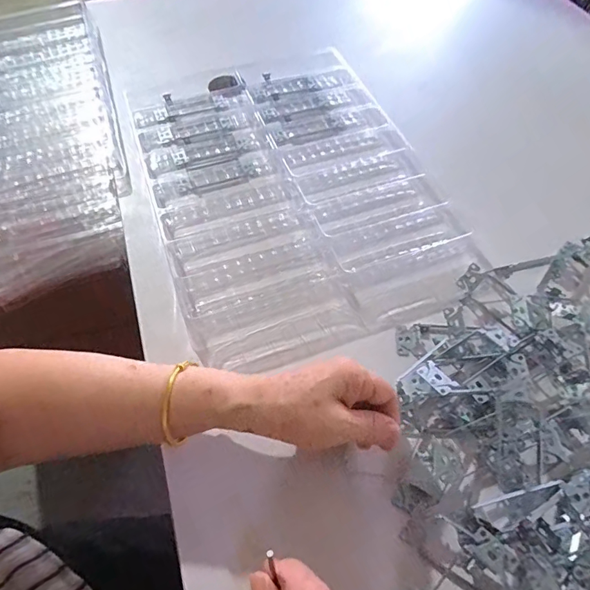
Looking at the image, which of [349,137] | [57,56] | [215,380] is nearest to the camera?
[215,380]

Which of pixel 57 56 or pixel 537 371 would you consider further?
pixel 57 56

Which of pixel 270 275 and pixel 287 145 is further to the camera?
pixel 287 145

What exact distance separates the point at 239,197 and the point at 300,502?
0.353 m

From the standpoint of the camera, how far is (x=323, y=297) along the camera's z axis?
1.540 ft

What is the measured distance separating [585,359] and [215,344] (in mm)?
364

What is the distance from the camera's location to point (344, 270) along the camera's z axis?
1.602 feet

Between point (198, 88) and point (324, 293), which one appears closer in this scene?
point (324, 293)

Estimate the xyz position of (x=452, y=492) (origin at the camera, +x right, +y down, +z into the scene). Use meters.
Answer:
(0.134, 0.167, 0.369)

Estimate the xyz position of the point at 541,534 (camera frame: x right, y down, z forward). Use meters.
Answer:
(0.185, 0.180, 0.326)

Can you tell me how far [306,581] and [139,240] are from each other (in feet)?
1.297

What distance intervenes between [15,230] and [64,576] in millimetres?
429

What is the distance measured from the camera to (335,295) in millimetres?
471

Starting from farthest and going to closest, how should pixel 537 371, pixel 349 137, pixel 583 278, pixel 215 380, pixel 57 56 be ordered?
pixel 57 56
pixel 349 137
pixel 583 278
pixel 537 371
pixel 215 380

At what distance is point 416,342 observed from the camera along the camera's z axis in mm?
442

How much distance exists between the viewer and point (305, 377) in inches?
12.76

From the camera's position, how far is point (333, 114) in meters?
0.626

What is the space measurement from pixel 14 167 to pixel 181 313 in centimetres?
33.3

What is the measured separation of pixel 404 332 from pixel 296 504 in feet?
0.641

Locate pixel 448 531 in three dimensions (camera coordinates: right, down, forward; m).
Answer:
(0.124, 0.190, 0.350)

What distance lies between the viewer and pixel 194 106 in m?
0.616

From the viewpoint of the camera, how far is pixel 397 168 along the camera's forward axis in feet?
1.881

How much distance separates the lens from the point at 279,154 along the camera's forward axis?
1.896 feet
